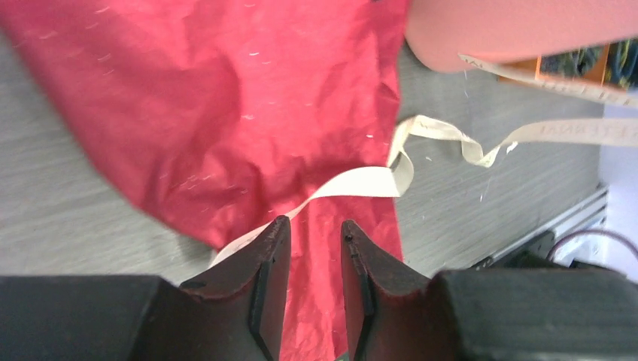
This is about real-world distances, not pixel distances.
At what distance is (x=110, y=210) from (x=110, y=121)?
0.282 feet

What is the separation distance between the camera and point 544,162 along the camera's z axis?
20.08 inches

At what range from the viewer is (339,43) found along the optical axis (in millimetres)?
233

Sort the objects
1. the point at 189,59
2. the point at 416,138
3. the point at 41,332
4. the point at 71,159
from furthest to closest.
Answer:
1. the point at 416,138
2. the point at 71,159
3. the point at 189,59
4. the point at 41,332

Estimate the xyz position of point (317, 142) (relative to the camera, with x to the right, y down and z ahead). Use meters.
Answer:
(-0.001, -0.032, 0.257)

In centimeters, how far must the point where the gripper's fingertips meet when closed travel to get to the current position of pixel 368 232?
12.6

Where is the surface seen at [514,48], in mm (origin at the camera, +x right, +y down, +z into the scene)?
(158, -108, 260)

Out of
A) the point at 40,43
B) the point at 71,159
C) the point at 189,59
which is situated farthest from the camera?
the point at 71,159

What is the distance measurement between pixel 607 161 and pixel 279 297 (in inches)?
30.02

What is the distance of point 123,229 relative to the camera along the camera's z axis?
0.234 meters

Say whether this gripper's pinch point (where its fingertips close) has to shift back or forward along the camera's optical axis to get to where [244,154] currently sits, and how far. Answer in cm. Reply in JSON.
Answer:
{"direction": "forward", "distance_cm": 8.1}

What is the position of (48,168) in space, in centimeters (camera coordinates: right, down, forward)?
(-17.4, -0.9, 20.6)

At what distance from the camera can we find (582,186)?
597 millimetres

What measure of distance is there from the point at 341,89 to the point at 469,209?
286 mm

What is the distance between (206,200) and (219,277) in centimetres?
14.1

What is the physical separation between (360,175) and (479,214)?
0.916 feet

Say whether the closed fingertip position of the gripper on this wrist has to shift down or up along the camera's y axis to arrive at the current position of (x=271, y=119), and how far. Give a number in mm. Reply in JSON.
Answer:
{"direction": "up", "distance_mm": 64}

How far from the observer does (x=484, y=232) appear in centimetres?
46.3

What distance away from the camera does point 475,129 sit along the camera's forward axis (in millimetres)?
412

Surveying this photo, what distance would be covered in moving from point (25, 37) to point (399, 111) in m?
0.295

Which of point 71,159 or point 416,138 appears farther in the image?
point 416,138

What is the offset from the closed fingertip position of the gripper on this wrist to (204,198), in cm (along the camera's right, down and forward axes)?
(-7.0, -0.7, 5.7)

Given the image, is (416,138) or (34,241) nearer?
(34,241)

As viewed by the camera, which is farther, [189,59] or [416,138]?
[416,138]

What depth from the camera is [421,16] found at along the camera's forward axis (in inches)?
11.49

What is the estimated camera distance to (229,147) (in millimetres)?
221

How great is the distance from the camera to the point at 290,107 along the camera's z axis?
24.1 cm
